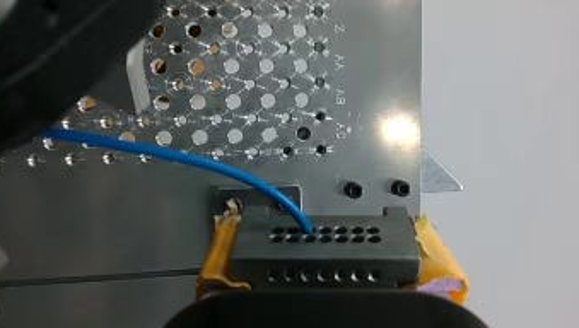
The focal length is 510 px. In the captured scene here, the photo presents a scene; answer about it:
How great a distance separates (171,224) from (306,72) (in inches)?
4.66

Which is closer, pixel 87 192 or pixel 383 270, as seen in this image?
pixel 383 270

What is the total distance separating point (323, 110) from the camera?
0.302 metres

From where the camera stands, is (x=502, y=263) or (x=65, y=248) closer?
(x=65, y=248)

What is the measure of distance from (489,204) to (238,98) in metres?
0.184

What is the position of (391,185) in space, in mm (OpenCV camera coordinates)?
(63, 13, 311)

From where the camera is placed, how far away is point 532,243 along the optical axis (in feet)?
1.167

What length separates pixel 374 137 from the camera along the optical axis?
0.307m

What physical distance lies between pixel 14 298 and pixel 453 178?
273 mm

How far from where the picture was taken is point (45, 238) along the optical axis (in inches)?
11.77

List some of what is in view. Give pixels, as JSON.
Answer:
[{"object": "blue cable", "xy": [198, 164]}]

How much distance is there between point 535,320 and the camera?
0.370 meters

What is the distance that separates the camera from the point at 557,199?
0.351m

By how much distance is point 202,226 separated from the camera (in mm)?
305

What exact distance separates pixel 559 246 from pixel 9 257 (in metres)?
0.355

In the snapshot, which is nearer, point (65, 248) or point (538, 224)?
point (65, 248)

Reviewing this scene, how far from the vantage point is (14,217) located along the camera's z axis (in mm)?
296

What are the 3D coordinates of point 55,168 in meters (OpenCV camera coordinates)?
(-0.130, 0.002, 0.295)
